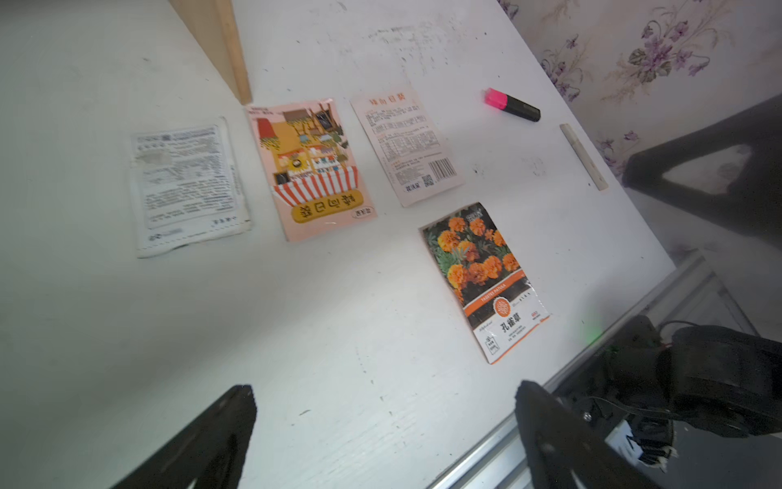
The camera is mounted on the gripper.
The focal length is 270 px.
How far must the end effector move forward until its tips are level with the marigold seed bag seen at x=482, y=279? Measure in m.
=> about 0.240 m
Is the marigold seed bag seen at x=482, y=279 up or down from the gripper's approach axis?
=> down
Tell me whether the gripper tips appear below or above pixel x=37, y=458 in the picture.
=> above
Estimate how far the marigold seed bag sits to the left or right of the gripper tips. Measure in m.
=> right by 0.128 m
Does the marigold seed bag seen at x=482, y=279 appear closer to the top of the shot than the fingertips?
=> yes
